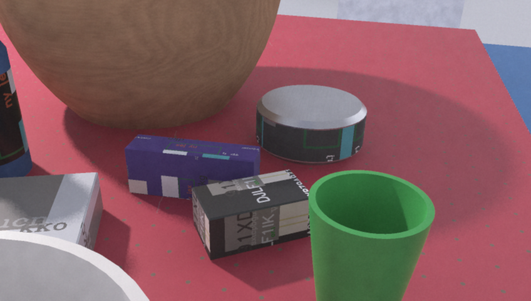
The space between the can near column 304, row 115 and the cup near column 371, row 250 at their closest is 0.12 m.
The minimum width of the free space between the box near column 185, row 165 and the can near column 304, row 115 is 0.04 m.
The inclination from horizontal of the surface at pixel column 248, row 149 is 0 degrees.
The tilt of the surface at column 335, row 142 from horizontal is 90 degrees.
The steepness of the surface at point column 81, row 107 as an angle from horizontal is 57 degrees.
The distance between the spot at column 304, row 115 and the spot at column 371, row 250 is 0.18 m.
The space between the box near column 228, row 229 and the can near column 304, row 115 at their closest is 0.05 m.
